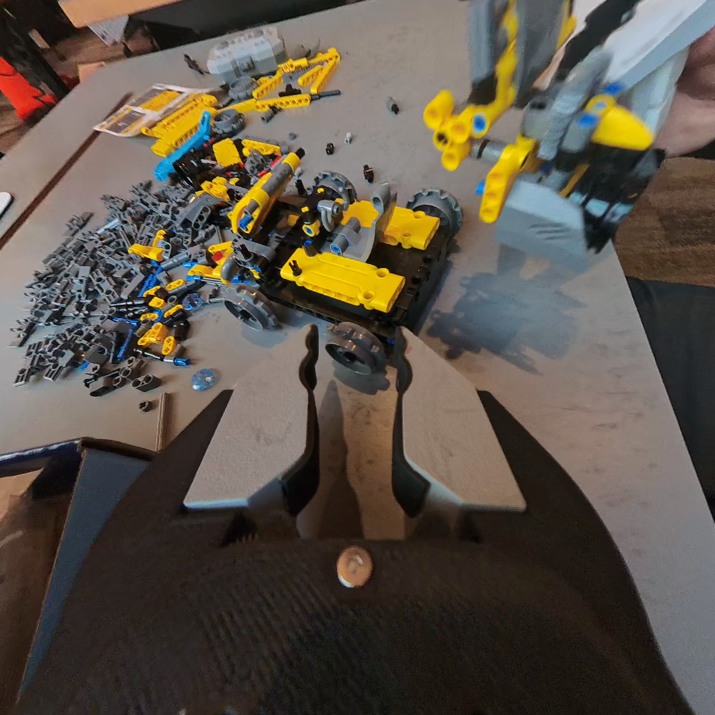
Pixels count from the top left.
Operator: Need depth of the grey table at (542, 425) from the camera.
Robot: Approximately 152 mm.
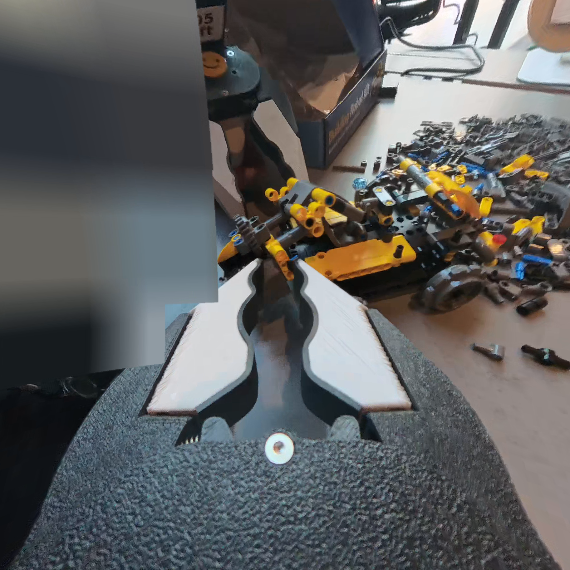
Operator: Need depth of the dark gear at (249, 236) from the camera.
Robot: Approximately 154 mm.
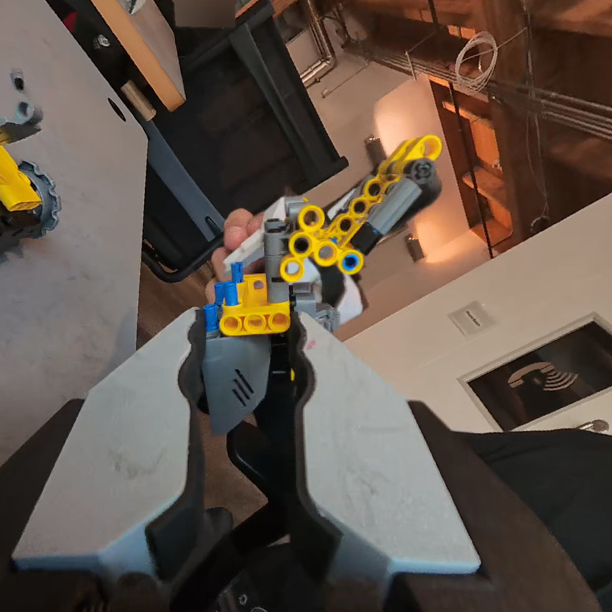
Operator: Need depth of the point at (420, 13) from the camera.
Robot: Approximately 5504 mm.
